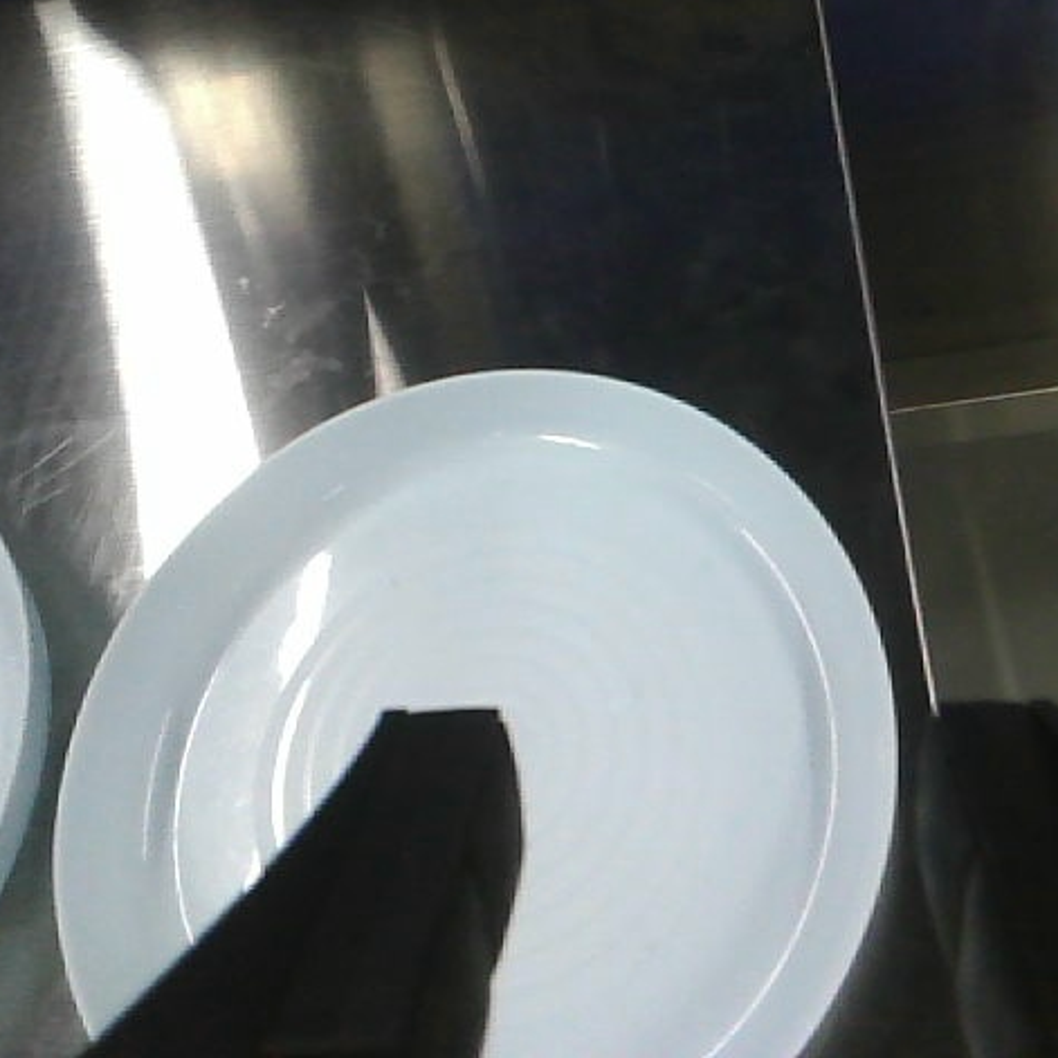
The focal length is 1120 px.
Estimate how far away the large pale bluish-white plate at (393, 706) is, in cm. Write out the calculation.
Actual span ≈ 18.4 cm
Edges: (90, 687), (893, 738)
Apparent span = √((893 - 90)² + (738 - 687)²) = 805 px
Depth = focal length · actual span / apparent span = 1120 · 18.4 / 805 = 25.6 cm
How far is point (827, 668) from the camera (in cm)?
24.9
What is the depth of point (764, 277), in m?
0.313
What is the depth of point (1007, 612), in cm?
109.3
